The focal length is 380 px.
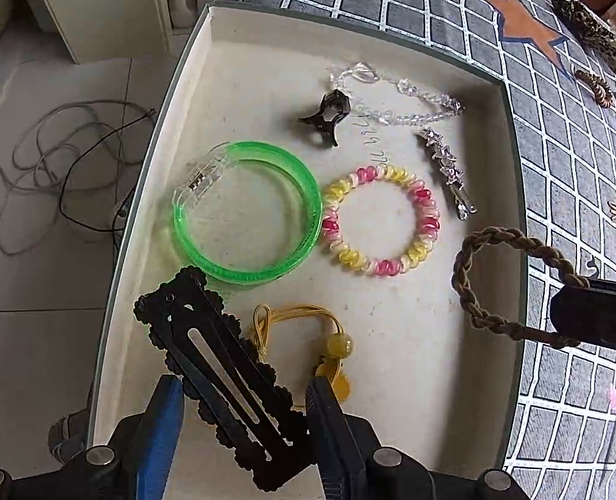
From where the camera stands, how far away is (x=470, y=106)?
0.260m

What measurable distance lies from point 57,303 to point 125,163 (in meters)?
0.357

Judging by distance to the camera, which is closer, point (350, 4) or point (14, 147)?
point (350, 4)

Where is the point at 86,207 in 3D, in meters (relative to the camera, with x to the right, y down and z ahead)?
(-0.491, -0.107, 0.740)

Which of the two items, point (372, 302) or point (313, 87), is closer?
point (372, 302)

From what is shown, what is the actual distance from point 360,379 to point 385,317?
36 millimetres

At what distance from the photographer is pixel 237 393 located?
0.120 m

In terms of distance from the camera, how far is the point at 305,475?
17.6 centimetres

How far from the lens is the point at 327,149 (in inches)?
8.77

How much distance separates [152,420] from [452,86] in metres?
0.281

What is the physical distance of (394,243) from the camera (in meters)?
0.215

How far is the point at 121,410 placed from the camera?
0.164m

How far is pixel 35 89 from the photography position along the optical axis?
0.778 metres

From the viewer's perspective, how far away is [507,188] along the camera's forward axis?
8.82 inches

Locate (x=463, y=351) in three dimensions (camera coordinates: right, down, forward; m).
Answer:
(0.097, 0.059, 0.210)

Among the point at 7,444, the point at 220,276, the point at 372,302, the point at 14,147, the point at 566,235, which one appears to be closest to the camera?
the point at 220,276

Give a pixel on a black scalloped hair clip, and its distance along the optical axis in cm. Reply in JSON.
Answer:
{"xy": [222, 378], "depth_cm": 12.0}

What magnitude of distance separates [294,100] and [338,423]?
7.77 inches

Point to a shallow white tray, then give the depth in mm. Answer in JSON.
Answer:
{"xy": [332, 25], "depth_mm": 220}
